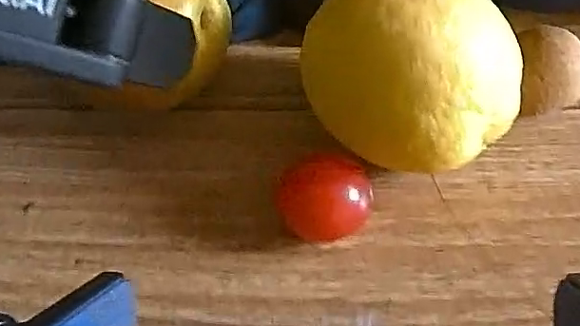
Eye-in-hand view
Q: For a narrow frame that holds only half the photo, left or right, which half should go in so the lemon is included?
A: right
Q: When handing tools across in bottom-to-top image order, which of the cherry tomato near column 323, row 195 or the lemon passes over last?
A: the lemon
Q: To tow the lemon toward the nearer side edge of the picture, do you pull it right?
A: yes
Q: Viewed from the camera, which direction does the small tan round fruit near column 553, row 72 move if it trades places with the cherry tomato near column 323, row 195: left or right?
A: left
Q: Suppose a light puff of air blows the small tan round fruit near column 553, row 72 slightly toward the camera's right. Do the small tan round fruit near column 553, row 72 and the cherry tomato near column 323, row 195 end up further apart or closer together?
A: further apart
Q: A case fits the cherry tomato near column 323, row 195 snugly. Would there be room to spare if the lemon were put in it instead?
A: no
